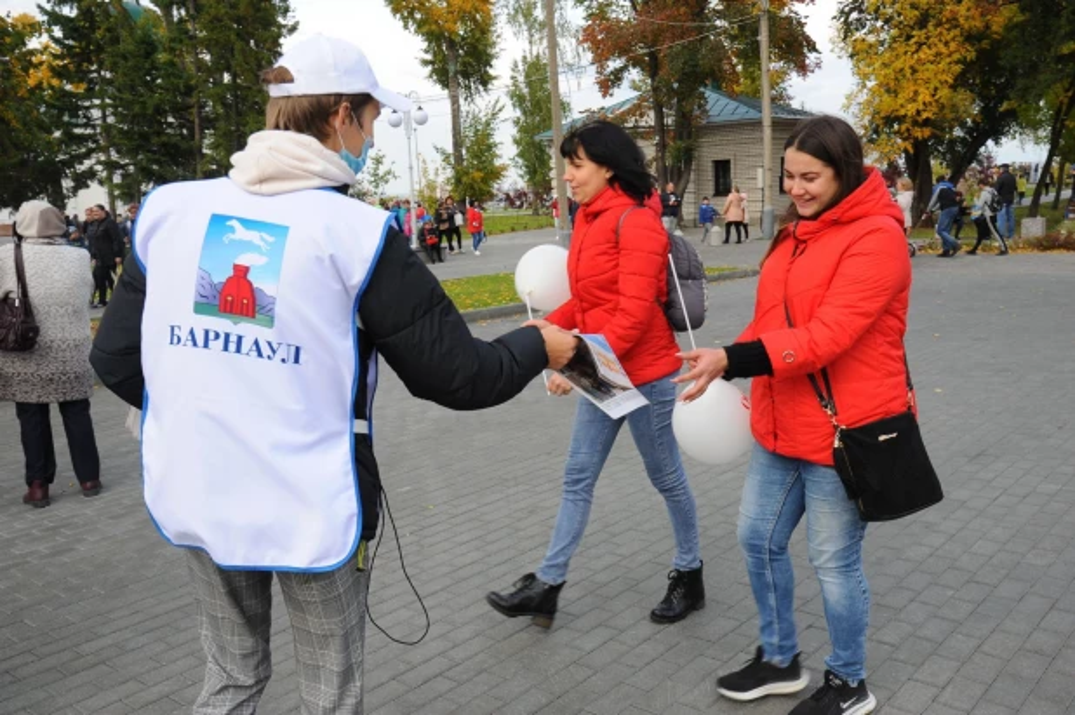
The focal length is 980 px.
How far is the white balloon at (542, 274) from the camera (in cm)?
399.6
